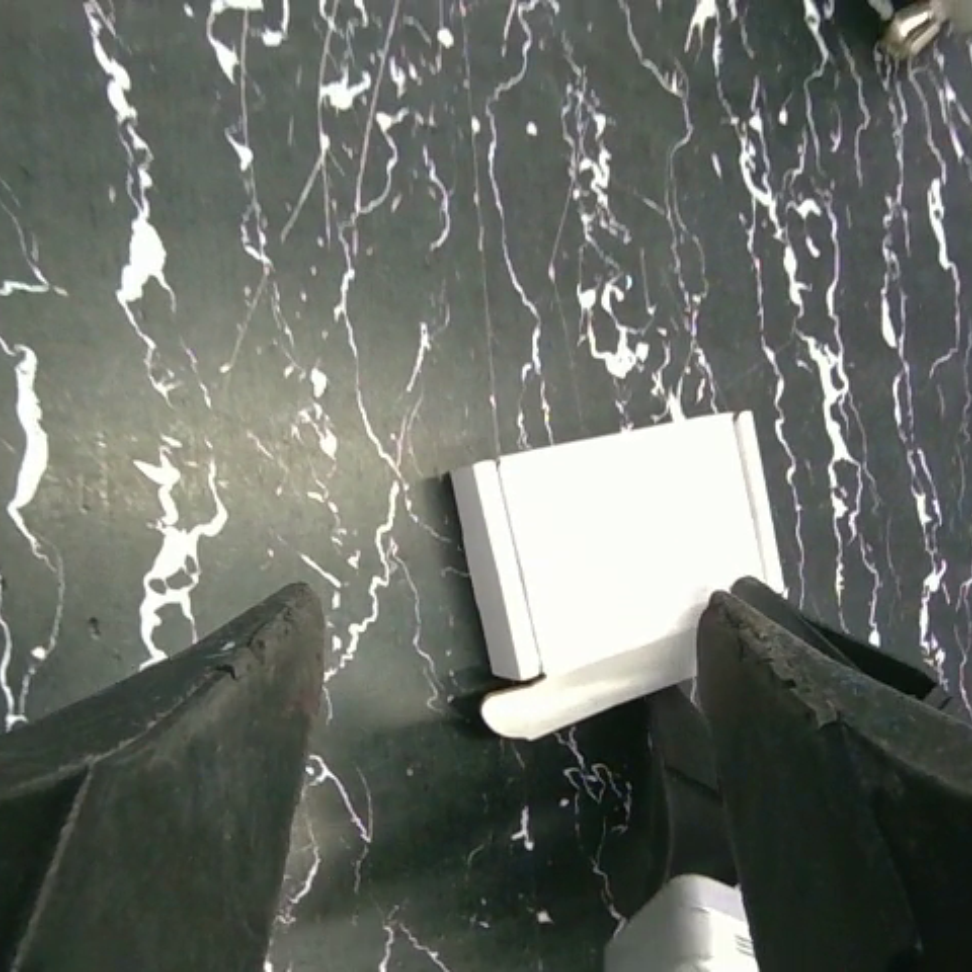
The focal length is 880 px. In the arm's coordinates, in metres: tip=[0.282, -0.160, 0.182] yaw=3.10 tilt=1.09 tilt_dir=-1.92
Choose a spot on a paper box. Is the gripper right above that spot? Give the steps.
Paper box: at (630, 533)
Where the gripper would land: (258, 601)
Offset right in the image ≈ 0.132 m
Offset up in the image ≈ 0.027 m
Image right, in the arm's axes = (cos(yaw), sin(yaw)) = (cos(3.10), sin(3.10)) = (-0.999, 0.042)
Image up, in the arm's axes = (-sin(yaw), cos(yaw)) = (-0.042, -0.999)
Move = offset right · image right + offset up · image up = 0.132 · (-0.999, 0.042) + 0.027 · (-0.042, -0.999) = (-0.133, -0.021) m
Target = tip + move = (0.282, -0.160) + (-0.133, -0.021) = (0.149, -0.181) m
Length of the move = √((-0.133)² + (-0.021)²) = 0.135 m
Lined up (within 0.02 m)? 0.135 ≥ 0.02, so no
